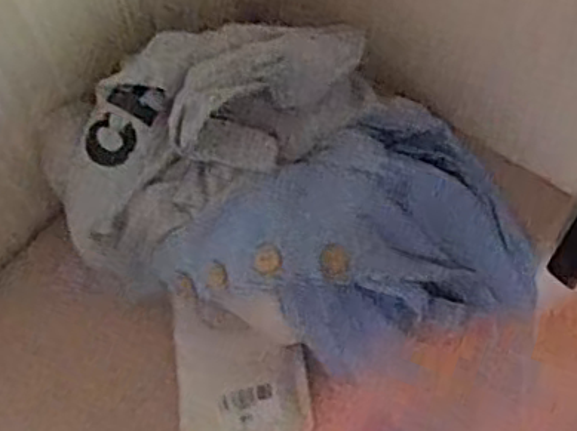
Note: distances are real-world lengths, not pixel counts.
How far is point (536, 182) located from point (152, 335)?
361 mm

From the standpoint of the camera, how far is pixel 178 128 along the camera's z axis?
55.3 centimetres

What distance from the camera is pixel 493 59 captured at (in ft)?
2.417

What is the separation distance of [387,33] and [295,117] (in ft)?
0.656

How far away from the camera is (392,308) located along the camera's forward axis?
0.576 m

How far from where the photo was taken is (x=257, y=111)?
0.575 m

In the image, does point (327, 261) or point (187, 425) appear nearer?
point (327, 261)

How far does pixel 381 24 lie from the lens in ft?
2.412

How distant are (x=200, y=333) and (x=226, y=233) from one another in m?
0.124

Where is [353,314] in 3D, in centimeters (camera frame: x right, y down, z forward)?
(4.5, 6.8, 56.0)

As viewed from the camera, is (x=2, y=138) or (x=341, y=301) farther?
(x=2, y=138)

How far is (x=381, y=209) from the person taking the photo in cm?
59.6

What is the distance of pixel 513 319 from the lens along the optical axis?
631mm

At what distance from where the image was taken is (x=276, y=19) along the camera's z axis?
2.390 ft

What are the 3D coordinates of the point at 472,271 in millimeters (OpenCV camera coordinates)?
(140, 43, 621)

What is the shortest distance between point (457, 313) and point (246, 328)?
0.542 ft

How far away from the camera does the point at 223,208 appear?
551 millimetres

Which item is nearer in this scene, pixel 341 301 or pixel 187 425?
pixel 341 301

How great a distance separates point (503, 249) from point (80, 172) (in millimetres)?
331

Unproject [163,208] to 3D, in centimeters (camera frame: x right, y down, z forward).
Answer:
(-8.7, -0.5, 57.8)

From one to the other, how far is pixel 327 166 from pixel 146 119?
0.435ft
